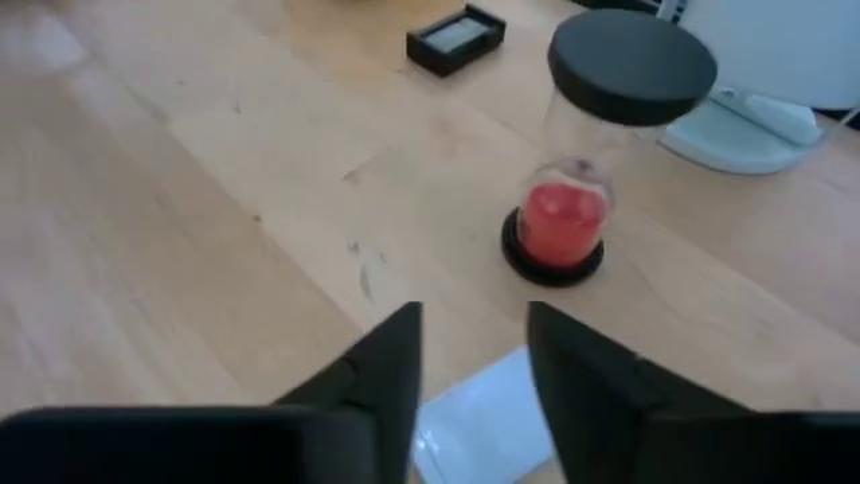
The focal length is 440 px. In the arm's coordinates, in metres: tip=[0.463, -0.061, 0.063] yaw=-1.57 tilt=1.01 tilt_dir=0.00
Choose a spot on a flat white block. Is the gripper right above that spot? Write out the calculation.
Flat white block: pixel (487, 429)
Spot straight below the gripper: (463, 387)
Gap right in the image ≈ 0.007 m
Gap up in the image ≈ -0.014 m
Image right, in the arm's axes = (cos(yaw), sin(yaw)) = (cos(-1.57), sin(-1.57)) = (0.001, -1.000)
Image up, in the arm's axes = (-sin(yaw), cos(yaw)) = (1.000, 0.001)
Move = gap right × image right + gap up × image up = 0.007 × (0.001, -1.000) + (-0.014) × (1.000, 0.001) = (-0.014, -0.007) m
Target = tip + move = (0.463, -0.061) + (-0.014, -0.007) = (0.449, -0.068) m
Length of the move = √((-0.014)² + (-0.007)²) = 0.016 m
Lined up (within 0.02 m)? 0.016 < 0.02, so yes
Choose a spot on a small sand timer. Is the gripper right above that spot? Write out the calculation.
Small sand timer: pixel (578, 160)
Spot straight below the gripper: (463, 387)
Gap right in the image ≈ 0.038 m
Gap up in the image ≈ 0.059 m
Image right, in the arm's axes = (cos(yaw), sin(yaw)) = (cos(-1.57), sin(-1.57)) = (0.001, -1.000)
Image up, in the arm's axes = (-sin(yaw), cos(yaw)) = (1.000, 0.001)
Move = gap right × image right + gap up × image up = 0.038 × (0.001, -1.000) + 0.059 × (1.000, 0.001) = (0.059, -0.038) m
Target = tip + move = (0.463, -0.061) + (0.059, -0.038) = (0.522, -0.099) m
Length of the move = √(0.059² + (-0.038)²) = 0.070 m
Lined up (within 0.02 m)? 0.070 ≥ 0.02, so no
